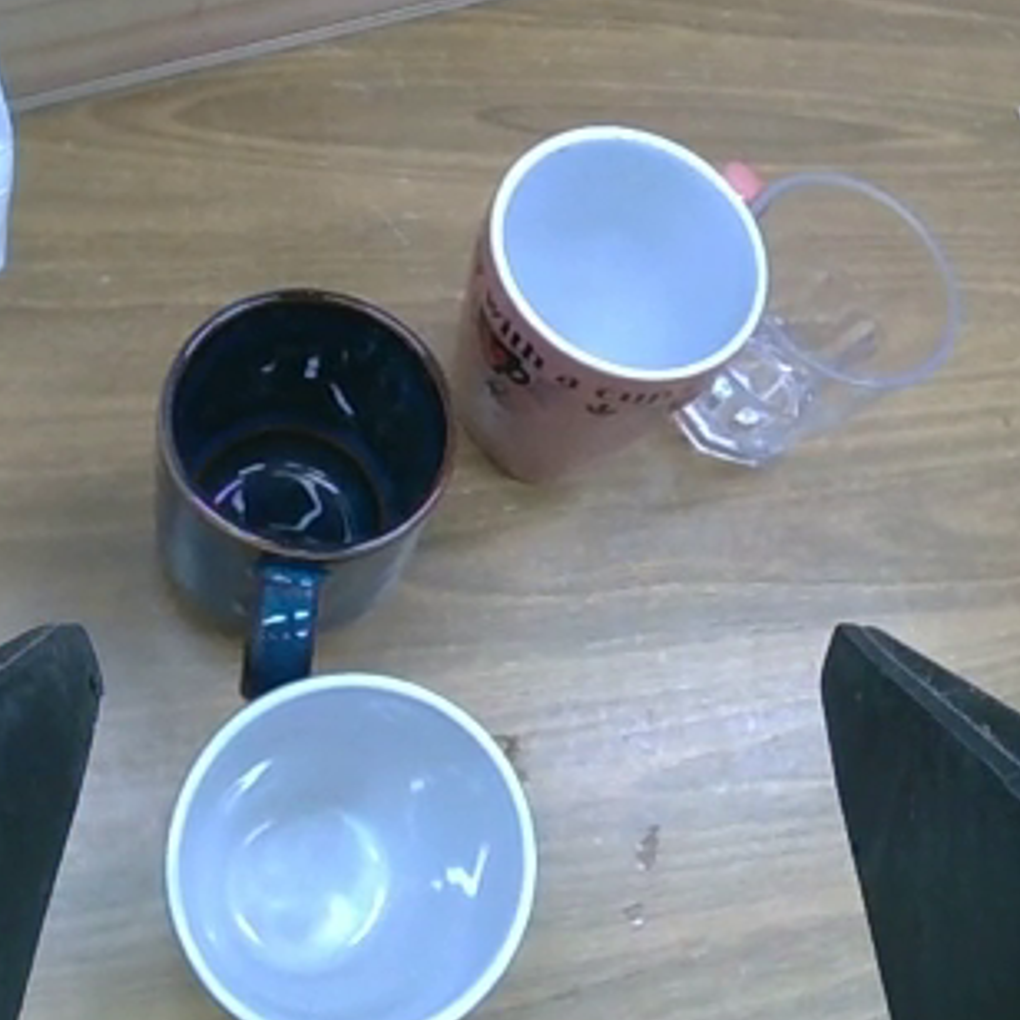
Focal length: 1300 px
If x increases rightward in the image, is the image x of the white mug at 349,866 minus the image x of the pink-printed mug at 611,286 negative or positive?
negative
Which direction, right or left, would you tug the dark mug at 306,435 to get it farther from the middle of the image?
left
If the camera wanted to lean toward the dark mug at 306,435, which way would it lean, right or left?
left
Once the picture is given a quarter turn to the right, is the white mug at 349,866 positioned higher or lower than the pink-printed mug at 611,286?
higher
